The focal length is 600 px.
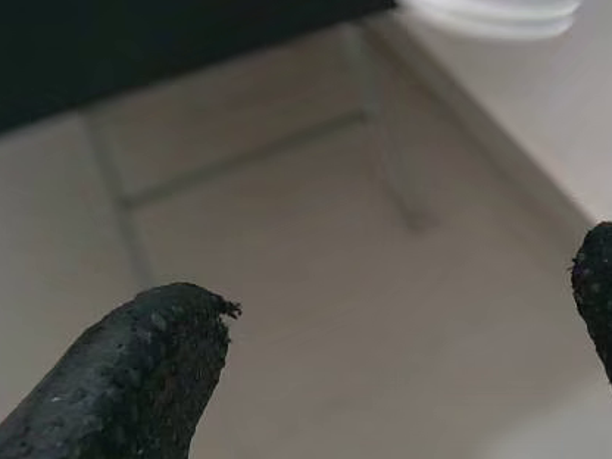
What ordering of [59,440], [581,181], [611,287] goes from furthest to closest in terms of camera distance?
[581,181], [611,287], [59,440]

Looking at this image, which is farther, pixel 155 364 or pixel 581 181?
pixel 581 181

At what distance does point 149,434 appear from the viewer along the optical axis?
0.239 ft

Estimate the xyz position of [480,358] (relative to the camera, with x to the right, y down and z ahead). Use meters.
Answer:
(0.247, 0.182, 0.821)

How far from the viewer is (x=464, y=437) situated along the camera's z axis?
78.7cm

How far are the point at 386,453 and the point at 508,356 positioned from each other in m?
0.218

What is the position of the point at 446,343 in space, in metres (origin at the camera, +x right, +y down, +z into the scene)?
(0.201, 0.162, 0.832)

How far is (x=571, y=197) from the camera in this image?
0.859m

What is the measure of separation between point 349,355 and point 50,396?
2.577ft

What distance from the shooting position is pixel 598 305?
87mm

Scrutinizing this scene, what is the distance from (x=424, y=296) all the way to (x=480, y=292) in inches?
3.30

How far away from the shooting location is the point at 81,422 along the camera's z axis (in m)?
0.063

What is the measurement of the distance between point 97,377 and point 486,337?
0.825 metres

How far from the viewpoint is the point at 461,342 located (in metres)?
0.831

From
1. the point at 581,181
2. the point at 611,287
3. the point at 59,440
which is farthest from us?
the point at 581,181

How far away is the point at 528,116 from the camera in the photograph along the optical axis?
0.858 metres

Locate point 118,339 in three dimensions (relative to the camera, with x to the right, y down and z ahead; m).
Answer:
(-0.023, 0.014, 0.076)

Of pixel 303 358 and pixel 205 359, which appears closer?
pixel 205 359

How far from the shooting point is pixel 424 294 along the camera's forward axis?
86.1 centimetres

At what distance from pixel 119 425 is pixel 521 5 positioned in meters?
0.132

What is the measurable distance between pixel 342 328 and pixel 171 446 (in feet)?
2.544

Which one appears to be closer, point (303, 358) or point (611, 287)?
point (611, 287)

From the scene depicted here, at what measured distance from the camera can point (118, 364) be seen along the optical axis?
0.235 ft
